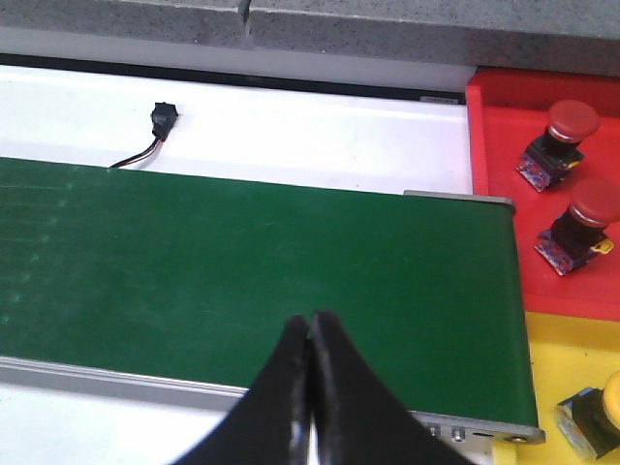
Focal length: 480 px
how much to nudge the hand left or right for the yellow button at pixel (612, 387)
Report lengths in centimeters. 16.3 to the right
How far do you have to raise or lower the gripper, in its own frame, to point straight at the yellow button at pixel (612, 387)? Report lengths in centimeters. 10.6 down
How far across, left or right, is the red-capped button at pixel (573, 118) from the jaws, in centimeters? 19.8 to the right
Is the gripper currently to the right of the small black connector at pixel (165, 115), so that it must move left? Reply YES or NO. YES.
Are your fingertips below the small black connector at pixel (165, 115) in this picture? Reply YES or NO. YES.
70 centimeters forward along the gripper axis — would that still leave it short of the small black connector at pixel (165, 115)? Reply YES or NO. NO.
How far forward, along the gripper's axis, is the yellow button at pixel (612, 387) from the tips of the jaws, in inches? 4.6
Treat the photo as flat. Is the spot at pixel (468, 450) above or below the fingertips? Below.
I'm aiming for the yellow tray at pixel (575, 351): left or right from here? right
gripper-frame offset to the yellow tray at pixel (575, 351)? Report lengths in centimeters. 18.8 to the right, 13.7 down and 19.4 forward
